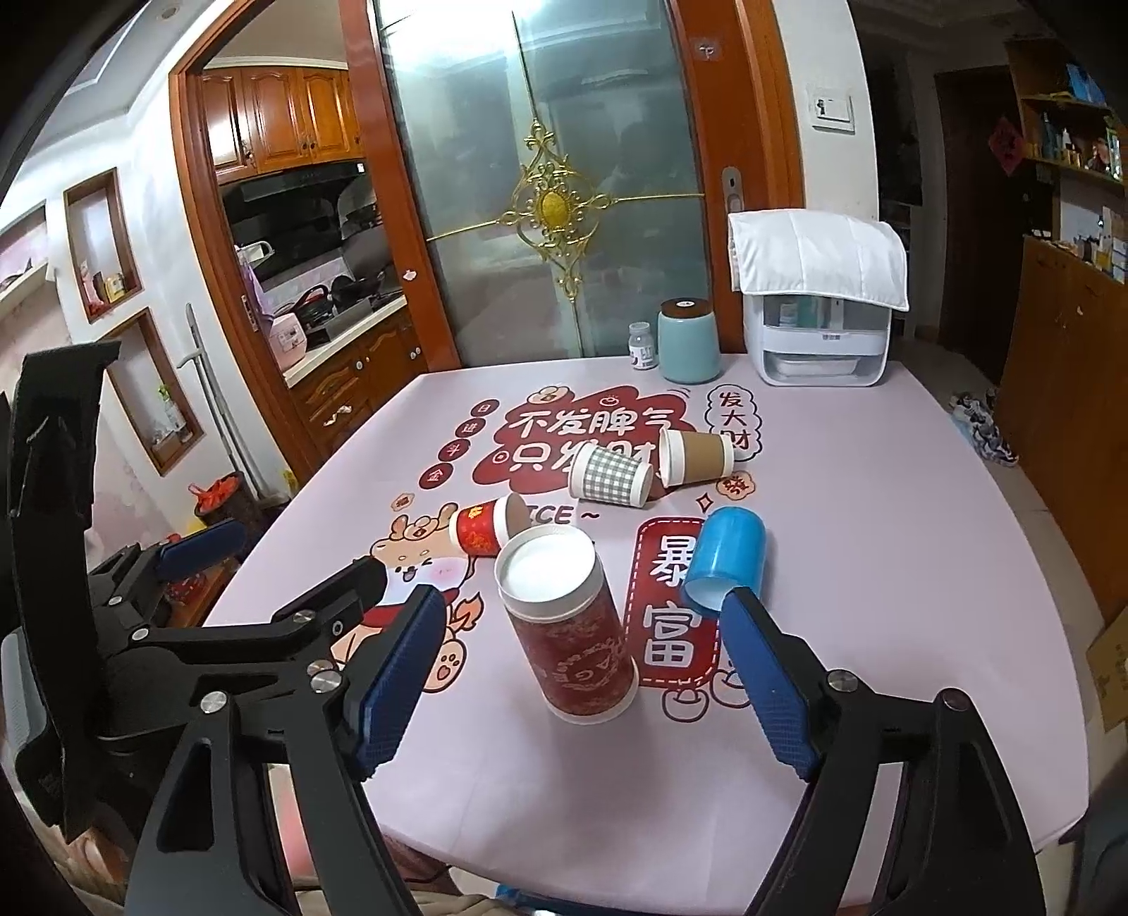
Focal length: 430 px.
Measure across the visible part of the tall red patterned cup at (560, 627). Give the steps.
Physical span ≈ 6.4 cm
Endpoints: (520, 642), (614, 608)
Span in pixels = √((614 - 520)² + (642 - 608)²) = 100 px
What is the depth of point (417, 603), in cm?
11.0
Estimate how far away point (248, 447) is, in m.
1.380
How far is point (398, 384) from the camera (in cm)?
198.7
